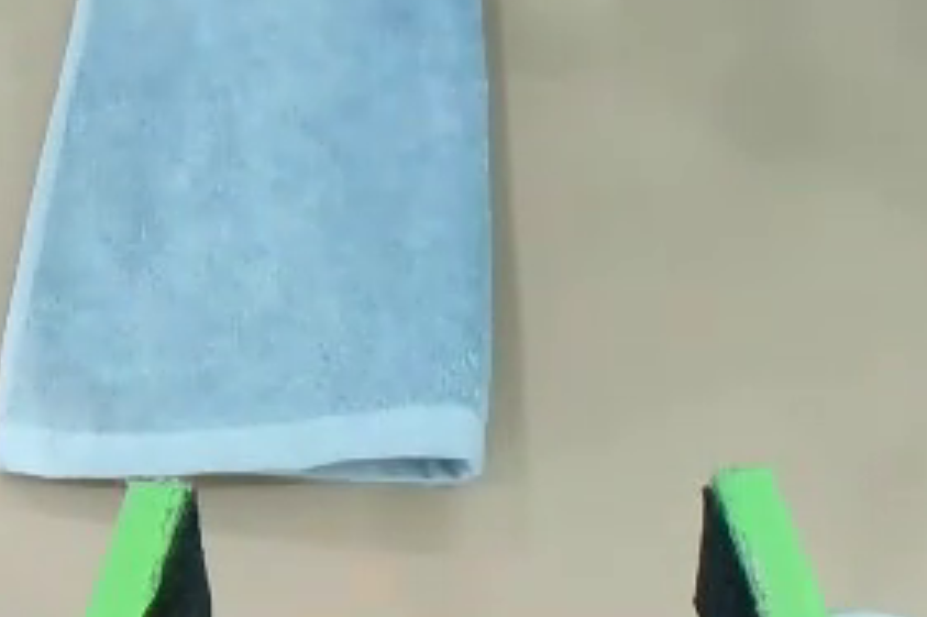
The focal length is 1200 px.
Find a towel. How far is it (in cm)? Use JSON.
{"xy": [252, 282], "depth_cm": 43.9}
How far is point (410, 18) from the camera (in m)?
0.512
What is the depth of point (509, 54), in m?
0.506
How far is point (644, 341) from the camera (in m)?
0.437
